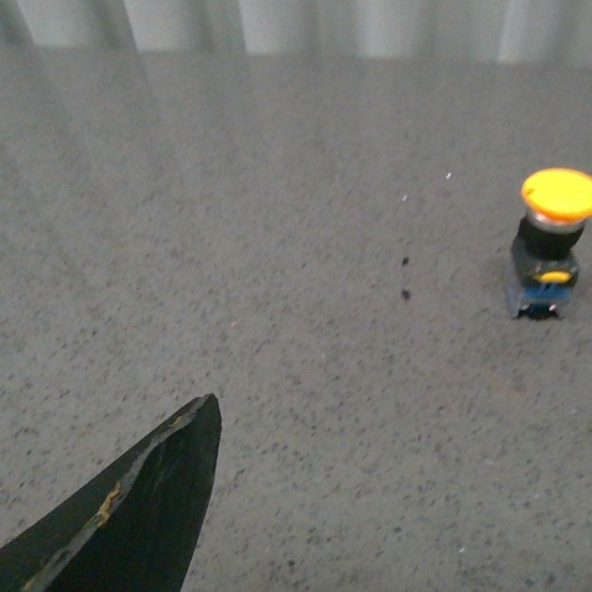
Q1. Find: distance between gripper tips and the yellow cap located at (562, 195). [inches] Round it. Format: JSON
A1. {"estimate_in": 7}

